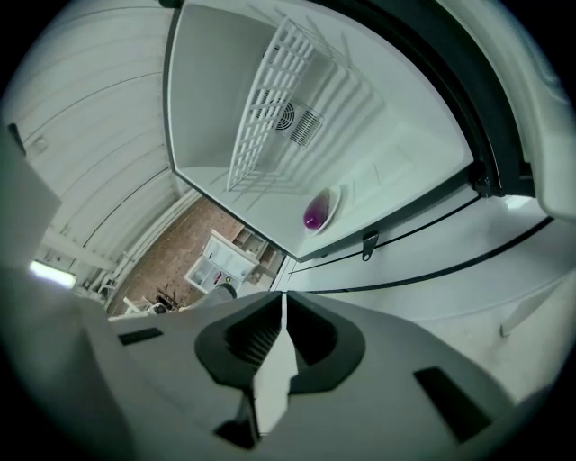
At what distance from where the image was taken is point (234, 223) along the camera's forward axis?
3.02m

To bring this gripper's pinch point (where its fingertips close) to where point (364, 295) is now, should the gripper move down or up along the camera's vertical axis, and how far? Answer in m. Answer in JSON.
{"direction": "down", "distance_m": 0.054}

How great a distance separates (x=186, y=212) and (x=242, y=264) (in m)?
1.93

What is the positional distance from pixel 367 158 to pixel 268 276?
263.1 centimetres

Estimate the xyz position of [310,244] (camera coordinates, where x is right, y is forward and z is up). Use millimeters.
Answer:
(57, 327, -42)

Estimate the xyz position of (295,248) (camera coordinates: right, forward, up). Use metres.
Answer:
(0.022, 0.362, -0.055)

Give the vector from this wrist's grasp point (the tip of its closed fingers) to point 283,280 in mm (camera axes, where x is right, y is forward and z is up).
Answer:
(-9, 384, -146)

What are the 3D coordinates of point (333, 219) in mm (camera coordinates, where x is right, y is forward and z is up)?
(102, 292, 18)

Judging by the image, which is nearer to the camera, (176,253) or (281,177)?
(281,177)

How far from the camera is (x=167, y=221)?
213.7 cm

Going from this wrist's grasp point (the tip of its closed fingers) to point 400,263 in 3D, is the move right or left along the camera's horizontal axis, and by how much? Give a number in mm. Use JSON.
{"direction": "right", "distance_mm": 168}

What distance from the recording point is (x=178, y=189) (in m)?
2.23

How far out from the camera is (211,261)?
1.93 meters

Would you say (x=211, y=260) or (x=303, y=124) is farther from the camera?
(x=211, y=260)

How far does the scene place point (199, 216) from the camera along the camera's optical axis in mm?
2709

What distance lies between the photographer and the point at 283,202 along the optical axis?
0.41 metres

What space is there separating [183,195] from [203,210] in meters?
0.56

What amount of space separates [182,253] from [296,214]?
9.314 feet

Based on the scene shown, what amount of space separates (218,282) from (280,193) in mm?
2306

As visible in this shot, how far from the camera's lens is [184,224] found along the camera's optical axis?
2.49 m

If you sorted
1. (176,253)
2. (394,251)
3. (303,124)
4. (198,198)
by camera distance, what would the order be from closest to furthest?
(394,251)
(303,124)
(176,253)
(198,198)

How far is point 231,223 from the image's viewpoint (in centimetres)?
298.3

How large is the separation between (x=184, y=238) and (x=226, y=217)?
100.9cm

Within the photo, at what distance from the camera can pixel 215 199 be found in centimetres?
32.1

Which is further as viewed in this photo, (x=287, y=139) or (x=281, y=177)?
(x=281, y=177)

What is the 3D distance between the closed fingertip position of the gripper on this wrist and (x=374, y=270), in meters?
0.17

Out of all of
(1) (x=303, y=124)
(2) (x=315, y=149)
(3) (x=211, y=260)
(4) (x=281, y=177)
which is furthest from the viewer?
(3) (x=211, y=260)
